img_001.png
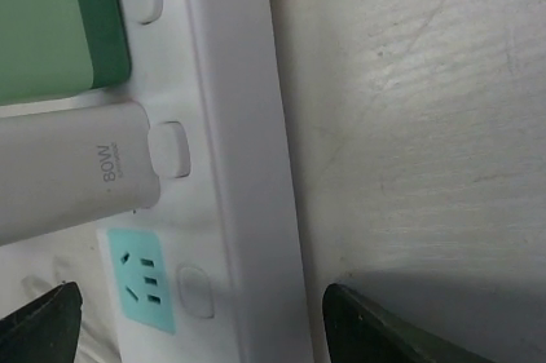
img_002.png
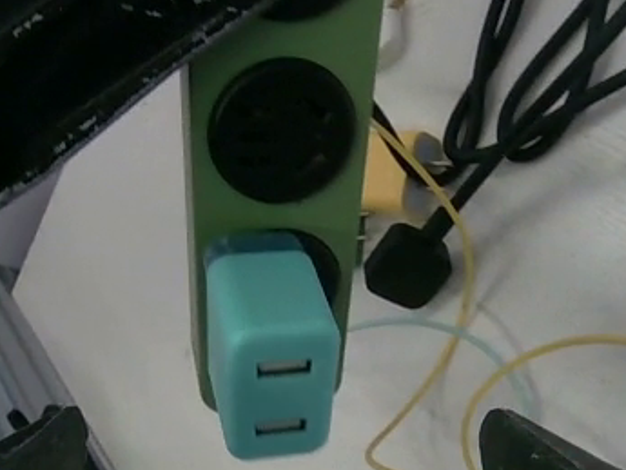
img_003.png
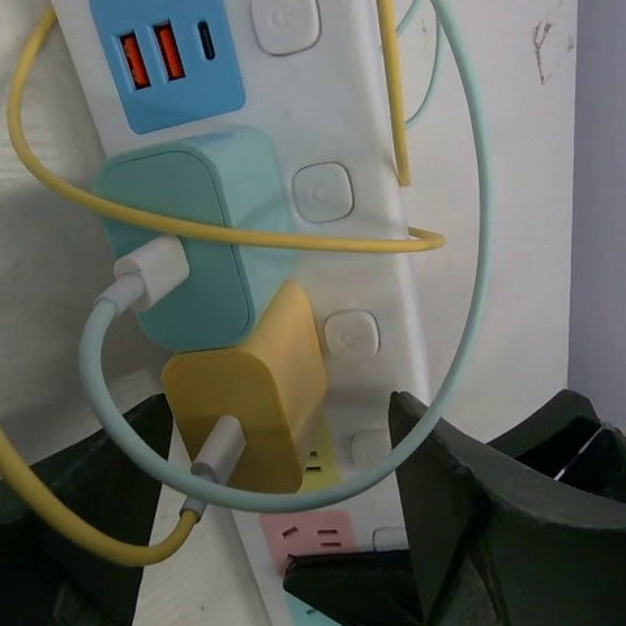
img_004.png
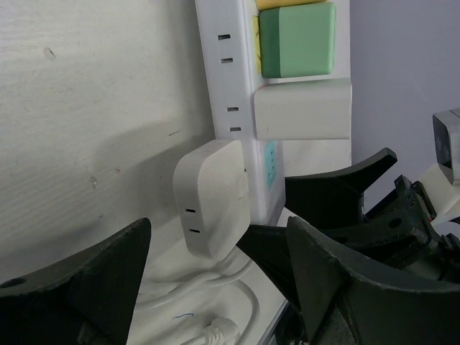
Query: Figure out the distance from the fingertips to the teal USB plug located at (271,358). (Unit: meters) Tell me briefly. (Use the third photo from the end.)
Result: Roughly 0.015 m.
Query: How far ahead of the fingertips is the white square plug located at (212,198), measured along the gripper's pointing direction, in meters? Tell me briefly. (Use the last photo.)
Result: Around 0.009 m forward.
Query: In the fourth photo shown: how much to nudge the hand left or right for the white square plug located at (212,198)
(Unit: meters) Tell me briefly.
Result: Probably 0.003 m to the left.
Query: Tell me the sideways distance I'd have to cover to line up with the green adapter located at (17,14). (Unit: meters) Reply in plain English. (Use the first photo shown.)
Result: 0.047 m to the left to line up with the green adapter located at (17,14).
